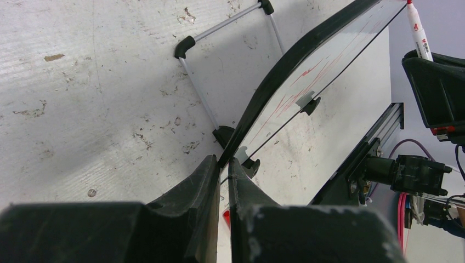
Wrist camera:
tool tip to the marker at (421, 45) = 9.6 inches
